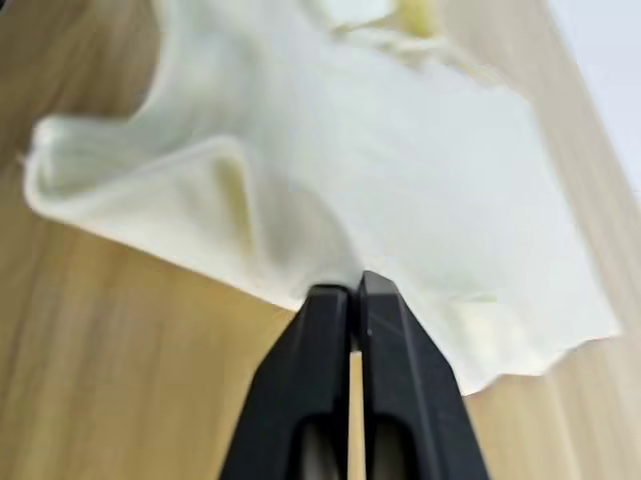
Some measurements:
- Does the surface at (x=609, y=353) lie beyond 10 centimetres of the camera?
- yes
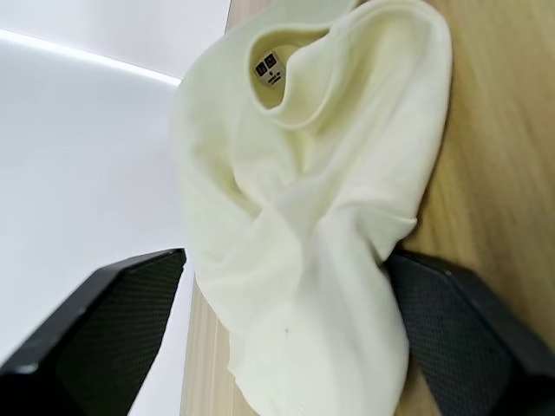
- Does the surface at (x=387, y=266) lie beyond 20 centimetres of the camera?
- no
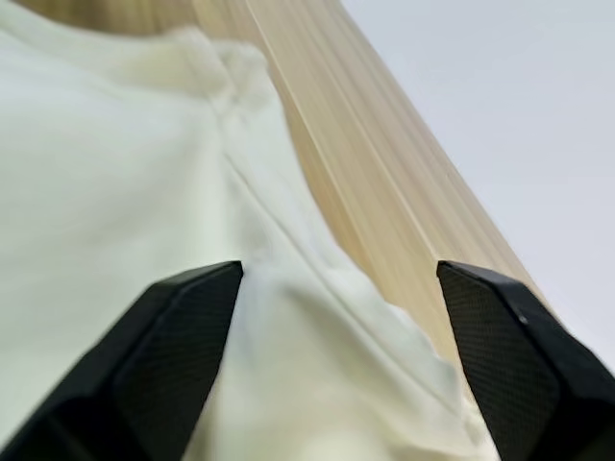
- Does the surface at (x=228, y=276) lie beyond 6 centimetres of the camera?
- yes
